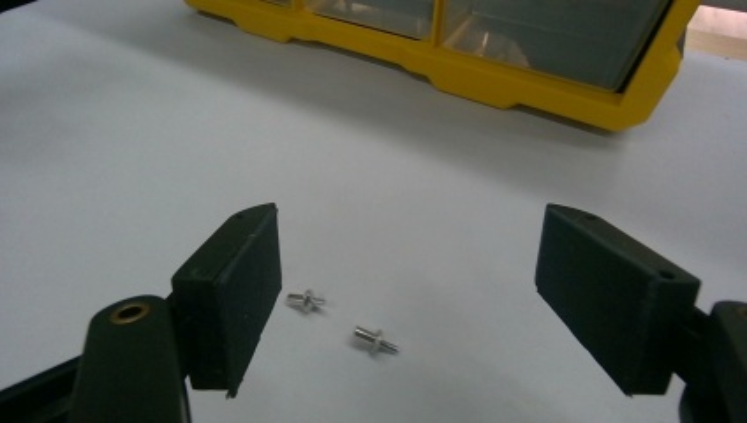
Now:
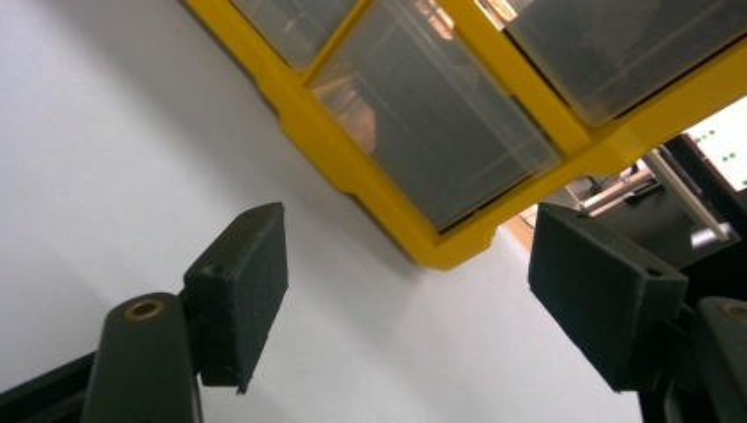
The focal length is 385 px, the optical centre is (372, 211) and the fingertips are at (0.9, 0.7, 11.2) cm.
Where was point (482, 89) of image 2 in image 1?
out of view
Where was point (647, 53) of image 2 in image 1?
out of view
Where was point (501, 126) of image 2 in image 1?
out of view
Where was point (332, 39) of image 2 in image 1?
[436, 1]
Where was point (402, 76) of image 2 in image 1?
out of view
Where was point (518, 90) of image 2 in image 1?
out of view
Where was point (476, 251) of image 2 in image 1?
[664, 85]
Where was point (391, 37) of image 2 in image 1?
out of view
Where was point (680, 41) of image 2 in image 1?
out of view
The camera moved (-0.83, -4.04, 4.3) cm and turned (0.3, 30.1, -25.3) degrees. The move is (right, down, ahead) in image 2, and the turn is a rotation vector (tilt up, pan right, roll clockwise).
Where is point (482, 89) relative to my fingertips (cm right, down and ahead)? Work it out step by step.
Match in image 1: out of view, so can't triangulate
Depth ≈ 17.6 cm
Right of the camera = (x − centre x) × depth / focal length = (482 − 372) × 17.6 / 385 = 5.0 cm
Down from the camera = (y − centre y) × depth / focal length = (89 − 211) × 17.6 / 385 = -5.6 cm
Offset = (right, down, depth) − fingertips = (5.0, -5.6, 17.6) − (0.9, 0.7, 11.2) = (4.1, -6.3, 6.4) cm
Between the fingers? no
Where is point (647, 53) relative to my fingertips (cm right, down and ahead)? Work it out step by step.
Match in image 1: out of view, so can't triangulate
Depth ≈ 15.4 cm
Right of the camera = (x − centre x) × depth / focal length = (647 − 372) × 15.4 / 385 = 11.0 cm
Down from the camera = (y − centre y) × depth / focal length = (53 − 211) × 15.4 / 385 = -6.3 cm
Offset = (right, down, depth) − fingertips = (11.0, -6.3, 15.4) − (0.9, 0.7, 11.2) = (10.1, -7.0, 4.2) cm
Between the fingers? no
